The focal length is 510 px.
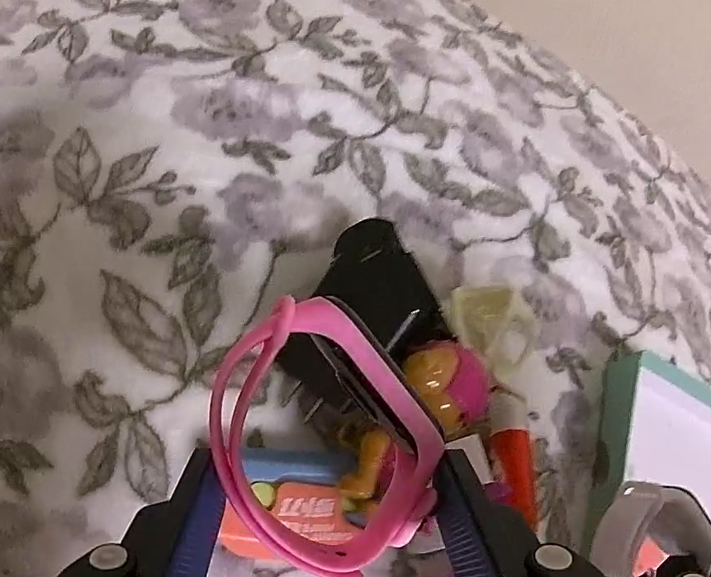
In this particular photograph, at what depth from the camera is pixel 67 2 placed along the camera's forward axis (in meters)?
0.274

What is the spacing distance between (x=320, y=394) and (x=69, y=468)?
0.106m

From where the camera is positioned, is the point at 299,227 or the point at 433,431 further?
the point at 299,227

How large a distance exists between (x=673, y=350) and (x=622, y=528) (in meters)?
0.228

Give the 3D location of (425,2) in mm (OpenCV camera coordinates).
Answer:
(64, -252, 393)

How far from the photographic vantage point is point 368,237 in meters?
0.231

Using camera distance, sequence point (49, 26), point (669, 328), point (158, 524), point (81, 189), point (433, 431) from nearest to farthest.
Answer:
point (158, 524)
point (433, 431)
point (81, 189)
point (49, 26)
point (669, 328)

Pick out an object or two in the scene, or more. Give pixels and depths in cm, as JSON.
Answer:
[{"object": "pink watch", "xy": [327, 426], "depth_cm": 21.2}]

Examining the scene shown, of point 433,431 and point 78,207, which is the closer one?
point 433,431

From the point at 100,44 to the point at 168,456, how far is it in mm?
252

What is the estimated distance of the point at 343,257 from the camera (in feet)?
0.743

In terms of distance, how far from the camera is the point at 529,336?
0.246 metres

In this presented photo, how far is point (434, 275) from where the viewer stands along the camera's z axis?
0.873 feet

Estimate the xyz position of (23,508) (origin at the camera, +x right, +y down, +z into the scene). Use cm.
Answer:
(-13.0, 8.4, 15.3)

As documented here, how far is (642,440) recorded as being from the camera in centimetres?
26.8

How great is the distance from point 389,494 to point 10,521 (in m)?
0.152

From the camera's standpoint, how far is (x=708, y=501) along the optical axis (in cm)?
26.9

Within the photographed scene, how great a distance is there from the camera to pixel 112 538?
0.532 ft
